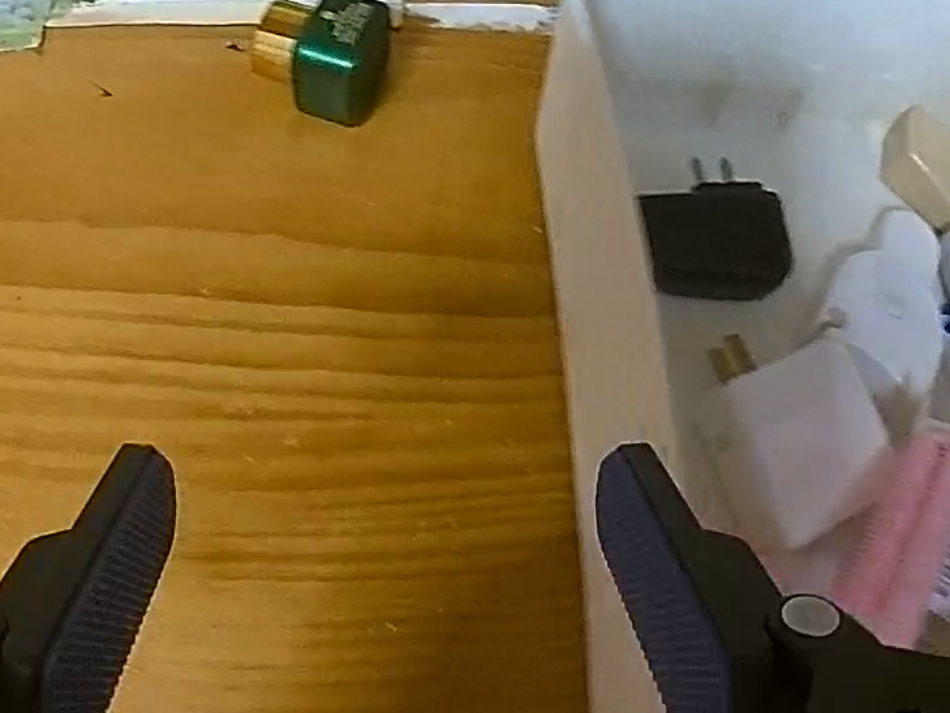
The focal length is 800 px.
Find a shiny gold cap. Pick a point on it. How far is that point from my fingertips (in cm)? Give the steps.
Where the fingertips would meet: pixel (375, 463), depth ≈ 13.1 cm
Shiny gold cap: pixel (284, 20), depth ≈ 27.7 cm
Forward = object depth - fingertip depth = 27.7 - 13.1 = 14.6 cm
Right of the fingertips ≈ -3.3 cm
Down from the fingertips ≈ -11.8 cm
Total distance = √(forward² + right² + down²) = √(14.6² + (-3.3)² + (-11.8)²) = 19.1 cm
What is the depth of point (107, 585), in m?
0.08
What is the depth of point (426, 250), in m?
0.27
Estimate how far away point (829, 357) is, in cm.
22.5
